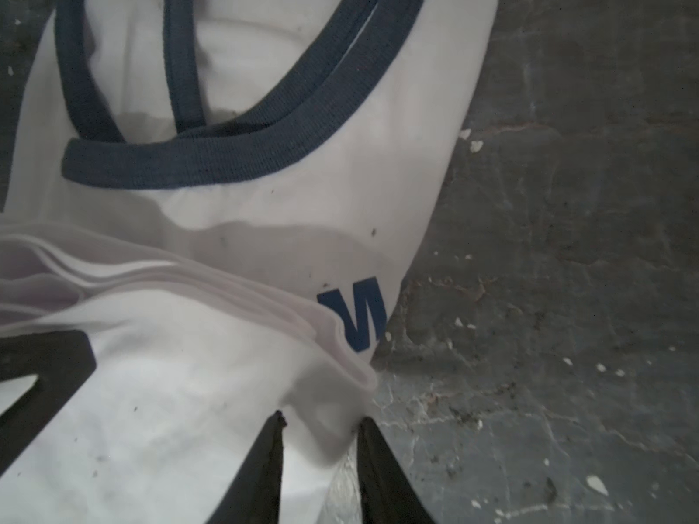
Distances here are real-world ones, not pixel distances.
From the spot at pixel (155, 103) to the spot at pixel (562, 38) it is 18.5 cm.
The depth of the spot at pixel (155, 103) is 13.0 cm.
The spot at pixel (633, 42) is at a depth of 13.8 cm.
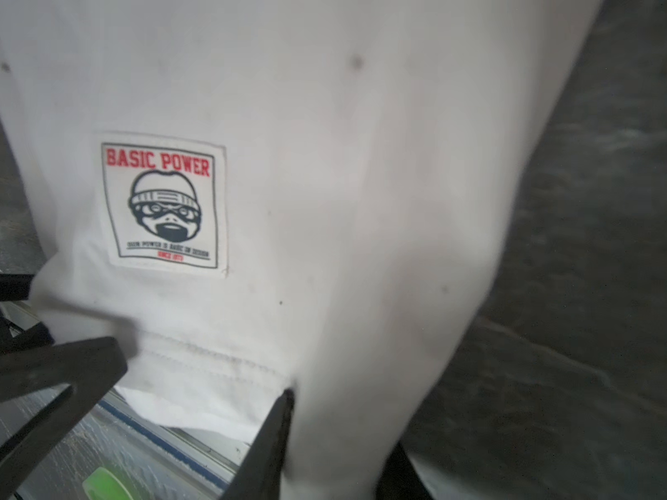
From the spot at pixel (211, 402) to the spot at pixel (242, 47) it is 10.7 cm.
The depth of the spot at pixel (242, 47) is 6.1 cm.
The spot at pixel (220, 405) is at a depth of 10.3 cm.
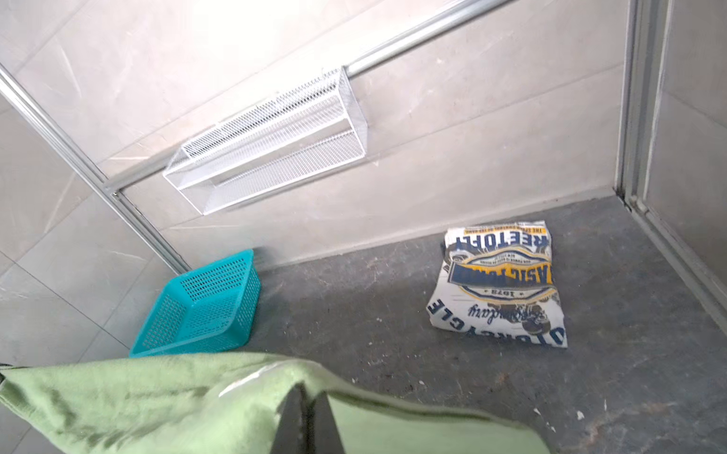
From the spot at pixel (540, 266) to the spot at pixel (604, 73) it is 31.2 cm.
The depth of the spot at pixel (620, 390) is 49.0 cm.
The spot at pixel (105, 143) is at a depth of 74.4 cm.
